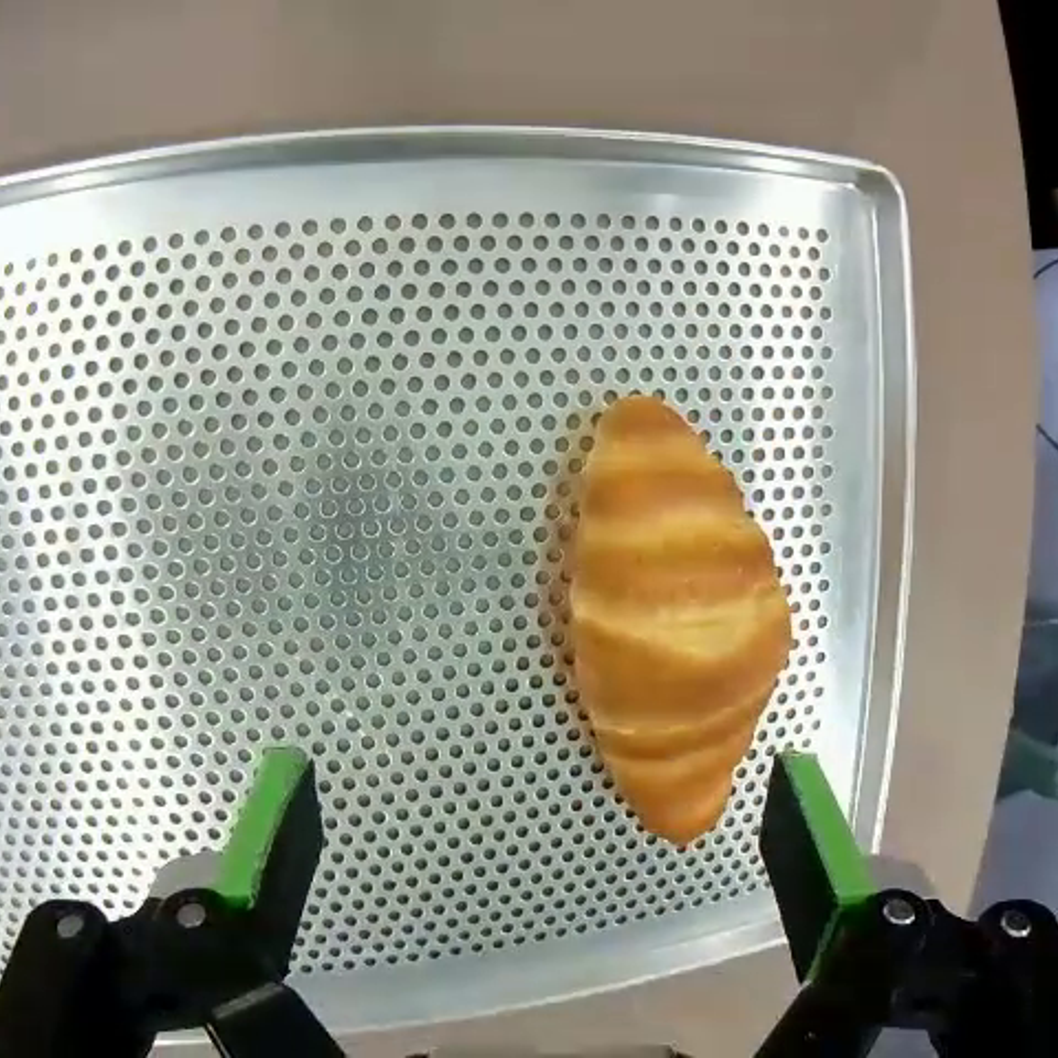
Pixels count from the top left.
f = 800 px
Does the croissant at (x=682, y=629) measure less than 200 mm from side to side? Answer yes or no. Yes
